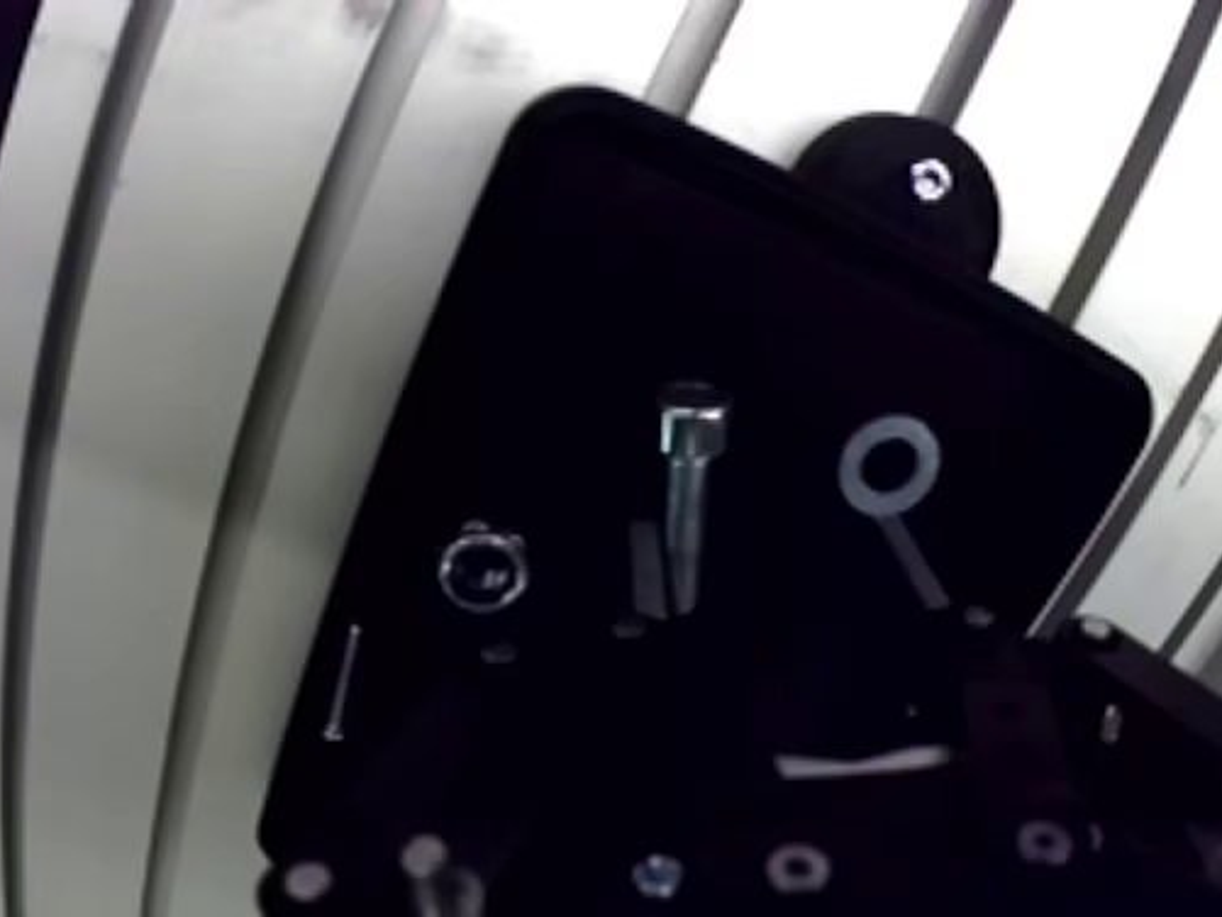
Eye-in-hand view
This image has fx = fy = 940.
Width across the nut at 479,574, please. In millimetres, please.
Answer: 18 mm
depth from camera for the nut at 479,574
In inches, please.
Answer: The depth is 7.5 in.
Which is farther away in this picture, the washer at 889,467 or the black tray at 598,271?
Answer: The washer is further.
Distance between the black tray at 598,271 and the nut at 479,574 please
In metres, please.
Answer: 0.066 m or so.
